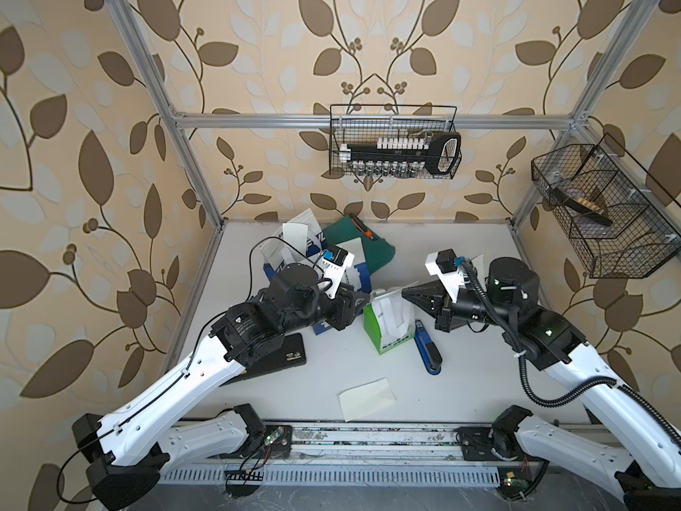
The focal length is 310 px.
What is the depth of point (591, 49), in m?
0.799
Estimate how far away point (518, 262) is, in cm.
50.2
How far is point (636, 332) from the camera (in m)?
0.756
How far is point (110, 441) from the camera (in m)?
0.388
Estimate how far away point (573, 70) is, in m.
0.839
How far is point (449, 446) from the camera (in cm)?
76.3
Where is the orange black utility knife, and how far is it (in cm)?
(354, 218), 110.2 cm
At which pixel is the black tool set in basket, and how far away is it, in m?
(439, 152), 0.854 m
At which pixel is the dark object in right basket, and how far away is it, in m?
(559, 195), 0.774 m
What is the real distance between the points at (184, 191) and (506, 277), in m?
1.003
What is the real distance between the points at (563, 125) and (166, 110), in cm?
116.5
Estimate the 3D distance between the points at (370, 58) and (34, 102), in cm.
71.0
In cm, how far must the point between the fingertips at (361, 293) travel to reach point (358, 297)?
6.8
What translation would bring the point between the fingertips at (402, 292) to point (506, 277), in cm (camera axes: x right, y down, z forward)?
13.5, -4.2, -14.6
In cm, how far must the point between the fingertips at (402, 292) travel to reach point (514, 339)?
21.3
